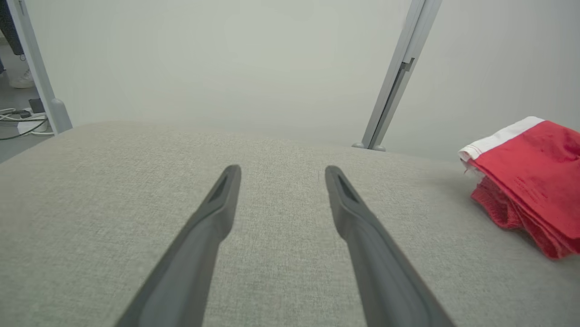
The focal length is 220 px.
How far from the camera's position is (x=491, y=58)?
1.835 feet

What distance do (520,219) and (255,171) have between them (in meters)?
0.31

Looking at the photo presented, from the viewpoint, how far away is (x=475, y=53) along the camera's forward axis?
21.84 inches

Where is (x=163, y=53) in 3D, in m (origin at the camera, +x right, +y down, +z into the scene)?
(-0.338, -0.276, 0.592)

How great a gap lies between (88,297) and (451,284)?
0.28 meters

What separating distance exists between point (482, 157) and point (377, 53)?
0.41 m

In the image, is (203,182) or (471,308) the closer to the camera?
(471,308)

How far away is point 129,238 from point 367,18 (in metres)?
0.62

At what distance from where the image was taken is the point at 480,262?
8.10 inches

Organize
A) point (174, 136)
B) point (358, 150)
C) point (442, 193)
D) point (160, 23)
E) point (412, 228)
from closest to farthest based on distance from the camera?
point (412, 228) → point (442, 193) → point (174, 136) → point (358, 150) → point (160, 23)

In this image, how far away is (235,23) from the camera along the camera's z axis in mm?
548

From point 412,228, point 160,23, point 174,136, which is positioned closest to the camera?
point 412,228

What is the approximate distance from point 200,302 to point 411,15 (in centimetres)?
67.6

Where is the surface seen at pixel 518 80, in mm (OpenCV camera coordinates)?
(631, -207, 582)

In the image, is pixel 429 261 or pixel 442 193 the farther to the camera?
pixel 442 193

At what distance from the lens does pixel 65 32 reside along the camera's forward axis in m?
0.57

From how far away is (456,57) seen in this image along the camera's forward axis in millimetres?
564

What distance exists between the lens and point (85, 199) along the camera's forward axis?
212 millimetres

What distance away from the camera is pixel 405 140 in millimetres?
696

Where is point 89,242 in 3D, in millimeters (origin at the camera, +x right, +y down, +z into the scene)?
(-163, 70, 175)

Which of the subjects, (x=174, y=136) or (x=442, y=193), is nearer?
(x=442, y=193)

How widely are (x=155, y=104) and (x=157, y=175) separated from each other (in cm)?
52.0

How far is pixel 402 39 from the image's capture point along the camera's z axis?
551 millimetres
